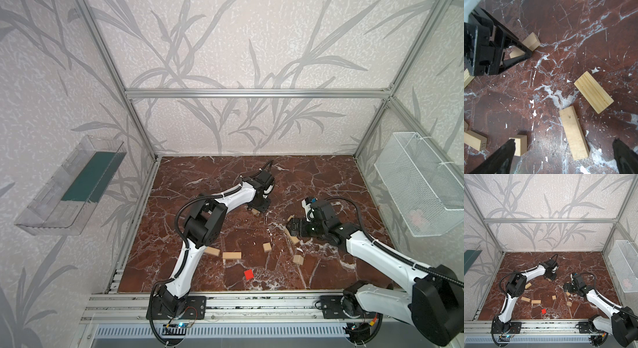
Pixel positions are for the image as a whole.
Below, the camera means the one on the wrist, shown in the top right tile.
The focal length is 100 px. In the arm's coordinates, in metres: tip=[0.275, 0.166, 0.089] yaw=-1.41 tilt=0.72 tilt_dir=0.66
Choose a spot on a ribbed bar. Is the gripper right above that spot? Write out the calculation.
Ribbed bar: pixel (594, 91)
Spot straight below the gripper: (578, 127)
Gap right in the image ≈ 0.027 m
Gap up in the image ≈ 0.051 m
Image right, in the arm's axes = (cos(yaw), sin(yaw)) = (cos(-1.41), sin(-1.41)) = (0.160, -0.987)
Image up, in the arm's axes = (-sin(yaw), cos(yaw)) = (0.987, 0.160)
Move = gap right × image right + gap up × image up = 0.027 × (0.160, -0.987) + 0.051 × (0.987, 0.160) = (0.055, -0.018) m
Target = tip + move = (0.275, 0.166) + (0.055, -0.018) = (0.330, 0.148) m
Distance to move = √(0.055² + (-0.018)²) = 0.058 m
Lined up (within 0.02 m)? 0.058 ≥ 0.02, so no
